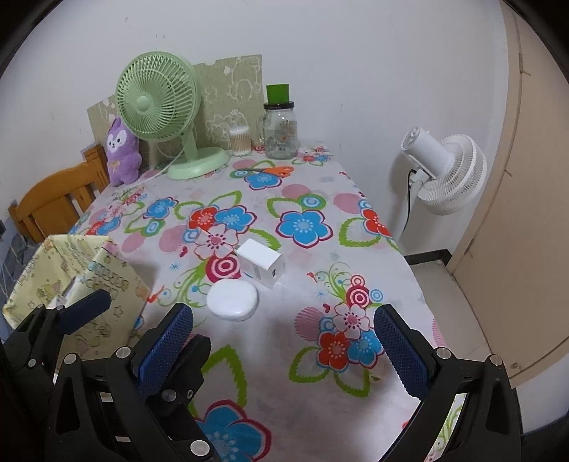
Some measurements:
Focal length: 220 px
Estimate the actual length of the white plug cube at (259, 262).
5.7 cm
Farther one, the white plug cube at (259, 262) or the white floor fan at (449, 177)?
The white floor fan
